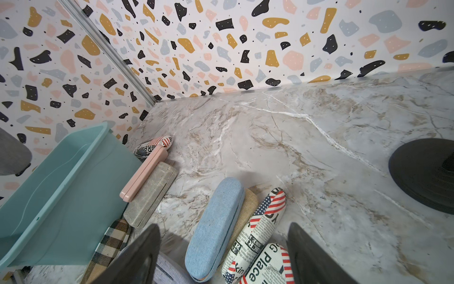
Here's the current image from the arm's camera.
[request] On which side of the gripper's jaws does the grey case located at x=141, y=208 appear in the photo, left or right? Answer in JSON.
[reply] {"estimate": "left"}
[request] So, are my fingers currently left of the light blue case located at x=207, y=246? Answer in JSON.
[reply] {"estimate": false}
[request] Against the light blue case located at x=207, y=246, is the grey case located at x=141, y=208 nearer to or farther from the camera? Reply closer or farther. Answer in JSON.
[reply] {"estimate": "farther"}
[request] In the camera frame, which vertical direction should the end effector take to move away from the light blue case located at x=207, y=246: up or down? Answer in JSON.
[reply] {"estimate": "up"}
